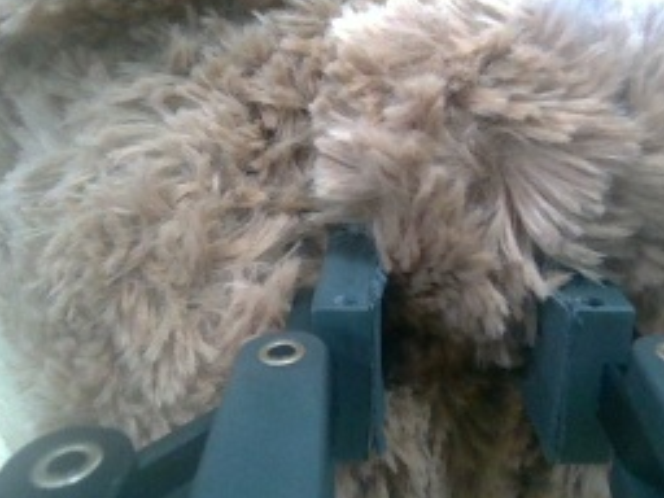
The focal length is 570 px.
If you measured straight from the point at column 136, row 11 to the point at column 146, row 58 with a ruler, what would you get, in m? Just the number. 0.011
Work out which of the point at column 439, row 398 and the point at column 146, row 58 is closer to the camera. point at column 439, row 398
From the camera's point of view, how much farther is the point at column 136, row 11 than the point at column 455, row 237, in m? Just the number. 0.042
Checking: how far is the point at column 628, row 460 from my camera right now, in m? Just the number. 0.067
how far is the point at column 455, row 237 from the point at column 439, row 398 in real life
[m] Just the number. 0.027
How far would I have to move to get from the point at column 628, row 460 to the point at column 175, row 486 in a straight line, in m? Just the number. 0.054
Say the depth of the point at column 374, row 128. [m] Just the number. 0.084
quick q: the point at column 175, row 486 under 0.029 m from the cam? No.
